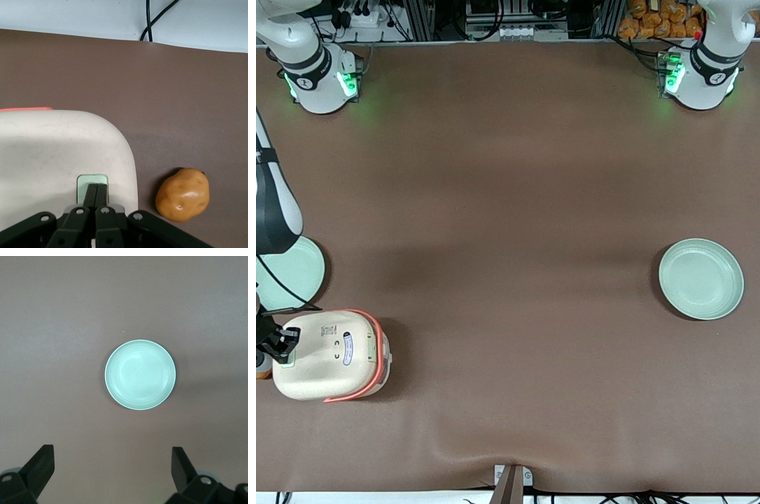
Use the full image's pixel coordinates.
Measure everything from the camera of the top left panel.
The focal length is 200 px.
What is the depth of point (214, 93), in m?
0.374
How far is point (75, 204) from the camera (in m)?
0.124
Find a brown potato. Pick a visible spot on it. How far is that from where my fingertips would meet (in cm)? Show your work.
Where the fingertips would meet: pixel (99, 192), depth ≈ 15.5 cm
Brown potato: pixel (183, 195), depth ≈ 29.5 cm
Ahead = object depth − fingertip depth = 29.5 − 15.5 = 14.0 cm
Right of the fingertips ≈ 11.6 cm
Down from the fingertips ≈ 5.2 cm
Distance = √(ahead² + right² + down²) = √(14.0² + 11.6² + 5.2²) = 18.9 cm
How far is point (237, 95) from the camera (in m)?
0.375
